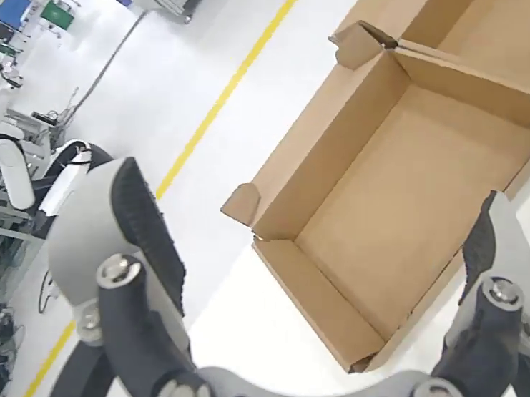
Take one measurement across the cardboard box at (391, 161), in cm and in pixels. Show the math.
Actual span ≈ 32.4 cm
Edges: (290, 296), (463, 66)
Apparent span = √((463 - 290)² + (296 - 66)²) = 288 px
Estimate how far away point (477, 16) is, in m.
0.46
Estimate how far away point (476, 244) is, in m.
0.11
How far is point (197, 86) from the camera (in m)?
2.29
